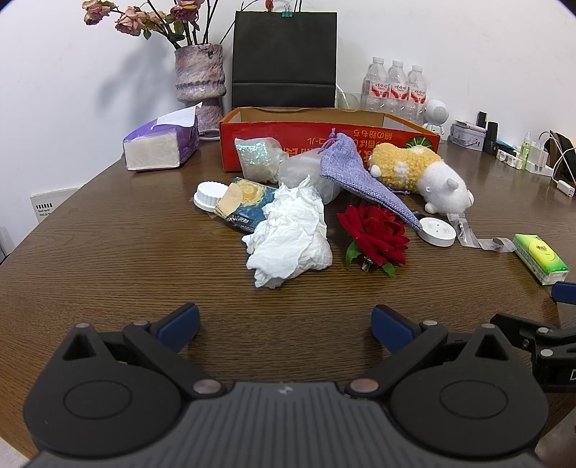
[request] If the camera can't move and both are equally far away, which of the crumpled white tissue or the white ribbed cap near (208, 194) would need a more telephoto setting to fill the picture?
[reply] The white ribbed cap
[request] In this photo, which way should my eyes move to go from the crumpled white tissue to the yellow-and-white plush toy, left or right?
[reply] Right
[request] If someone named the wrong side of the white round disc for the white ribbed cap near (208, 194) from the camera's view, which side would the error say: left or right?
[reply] Right
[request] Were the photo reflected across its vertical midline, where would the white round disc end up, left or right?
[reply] Left
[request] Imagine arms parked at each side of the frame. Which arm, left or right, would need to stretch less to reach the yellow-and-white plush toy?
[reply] Right
